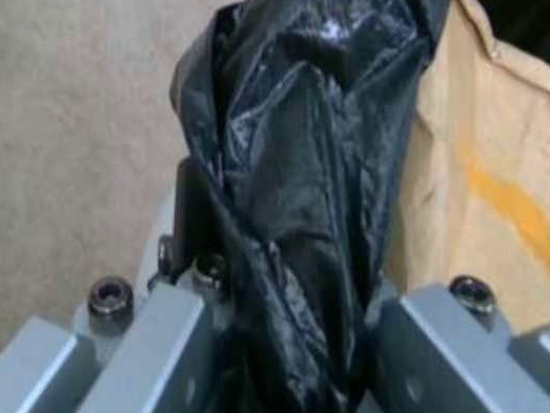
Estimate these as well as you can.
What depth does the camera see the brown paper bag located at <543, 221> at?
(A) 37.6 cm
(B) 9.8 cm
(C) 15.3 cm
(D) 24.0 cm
(C)
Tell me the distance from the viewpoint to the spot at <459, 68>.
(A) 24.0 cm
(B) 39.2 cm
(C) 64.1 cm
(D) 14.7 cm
(D)
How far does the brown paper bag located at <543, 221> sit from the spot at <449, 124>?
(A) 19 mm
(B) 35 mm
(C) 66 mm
(B)
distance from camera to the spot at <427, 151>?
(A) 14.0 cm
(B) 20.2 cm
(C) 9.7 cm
(A)
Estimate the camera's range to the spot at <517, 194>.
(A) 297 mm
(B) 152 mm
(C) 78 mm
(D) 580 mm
(B)
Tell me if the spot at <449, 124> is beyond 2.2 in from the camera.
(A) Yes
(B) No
(A)
